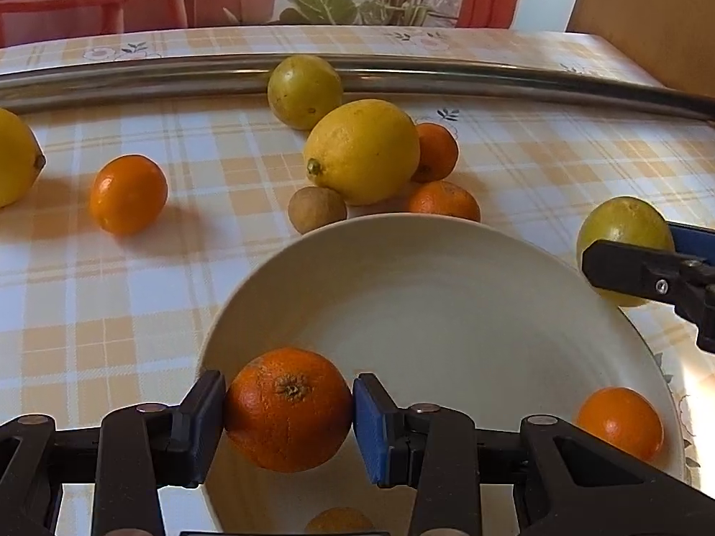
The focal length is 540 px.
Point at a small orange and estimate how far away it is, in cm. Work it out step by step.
Position in the image: (129, 190)
Opposite edges: (98, 224), (157, 165)
Size in the image = sqrt((157 - 98)^2 + (224 - 165)^2) = 83 px
Actual size ≈ 4.0 cm
Distance from the camera = focal length * actual size / size in the image = 540 * 4.0 / 83 = 26.0 cm
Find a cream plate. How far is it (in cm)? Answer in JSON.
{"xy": [469, 320], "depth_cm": 23.5}
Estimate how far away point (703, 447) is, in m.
0.196
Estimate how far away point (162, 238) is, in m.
0.261
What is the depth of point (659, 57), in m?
0.560
